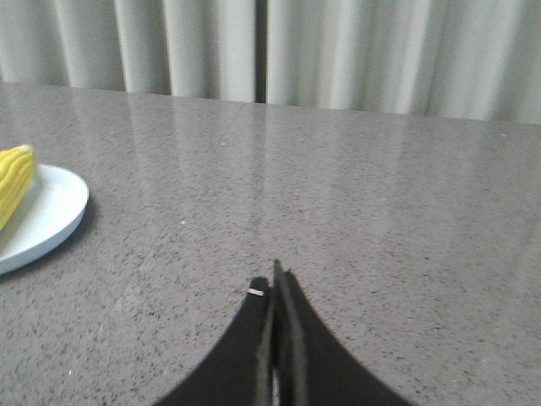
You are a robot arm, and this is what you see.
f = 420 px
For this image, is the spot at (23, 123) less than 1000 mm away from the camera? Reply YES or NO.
YES
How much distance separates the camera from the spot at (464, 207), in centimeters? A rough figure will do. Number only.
45
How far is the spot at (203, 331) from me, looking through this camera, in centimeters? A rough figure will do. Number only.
28
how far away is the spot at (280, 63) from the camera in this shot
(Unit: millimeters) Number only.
729
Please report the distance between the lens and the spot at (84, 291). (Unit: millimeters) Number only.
310
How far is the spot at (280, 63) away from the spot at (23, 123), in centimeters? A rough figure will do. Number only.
41
